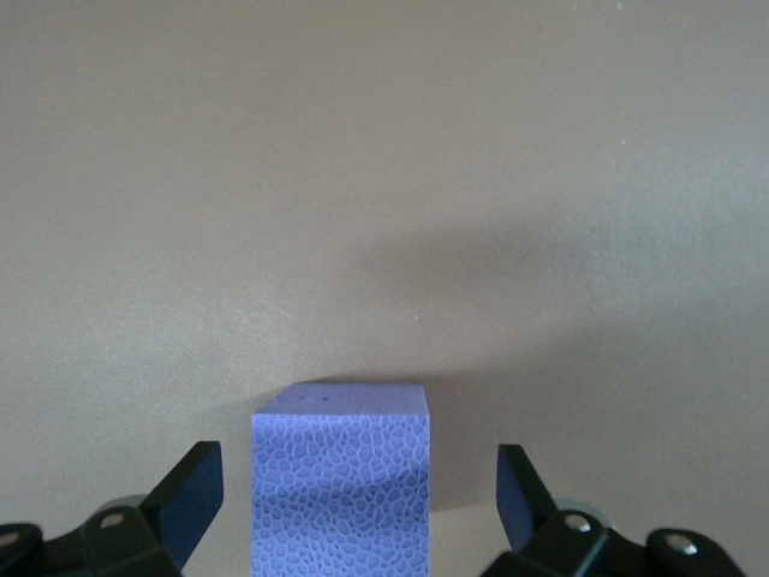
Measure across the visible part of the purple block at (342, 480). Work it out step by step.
Physical size ≈ 5.8 cm
Opposite edges: (254, 480), (428, 480)
Size in pixels = 428 − 254 = 174 px
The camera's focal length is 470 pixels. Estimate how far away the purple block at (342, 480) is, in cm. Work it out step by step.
Depth = focal length × physical size / size in pixels = 470 × 5.8 / 174 = 15.7 cm
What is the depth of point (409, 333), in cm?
21.3
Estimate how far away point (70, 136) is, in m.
0.22
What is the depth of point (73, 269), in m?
0.21
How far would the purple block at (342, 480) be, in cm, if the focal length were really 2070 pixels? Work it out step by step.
Depth = focal length × physical size / size in pixels = 2070 × 5.8 / 174 = 69.0 cm
